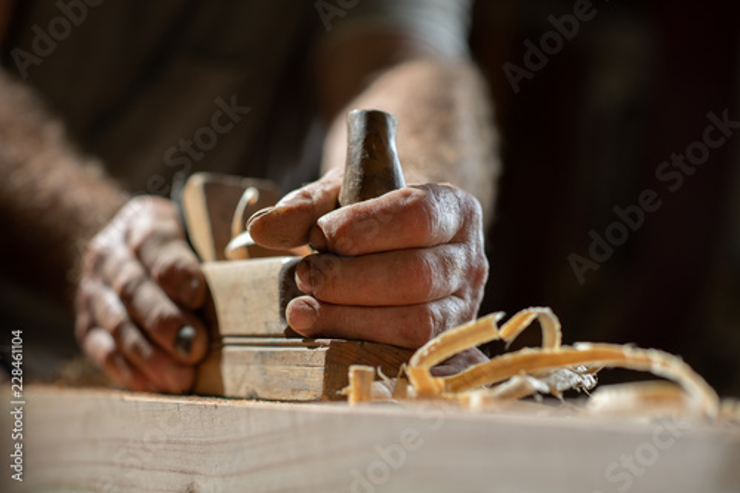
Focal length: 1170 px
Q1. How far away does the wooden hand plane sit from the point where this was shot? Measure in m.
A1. 0.511

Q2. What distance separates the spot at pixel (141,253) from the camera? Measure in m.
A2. 0.652

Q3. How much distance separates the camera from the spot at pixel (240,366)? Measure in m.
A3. 0.534

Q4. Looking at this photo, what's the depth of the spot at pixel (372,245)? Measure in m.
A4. 0.480

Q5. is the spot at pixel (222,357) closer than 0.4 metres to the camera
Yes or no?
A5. No

